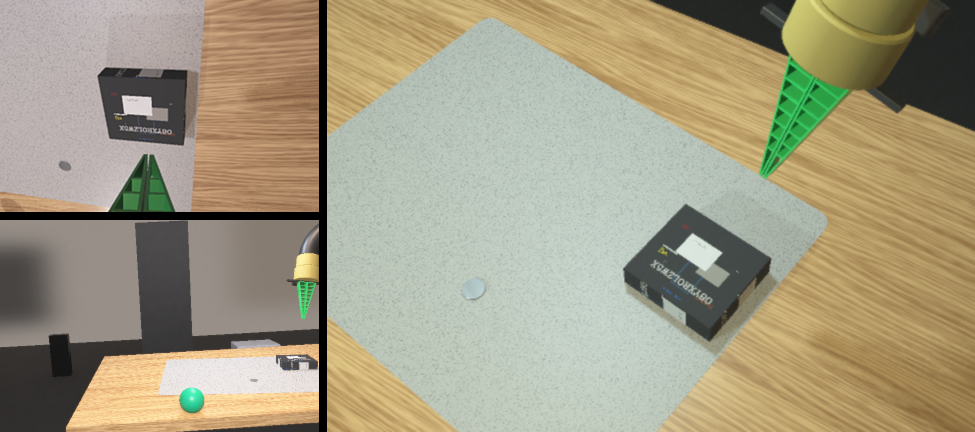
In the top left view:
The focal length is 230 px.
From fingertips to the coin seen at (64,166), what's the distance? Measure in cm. 30.2
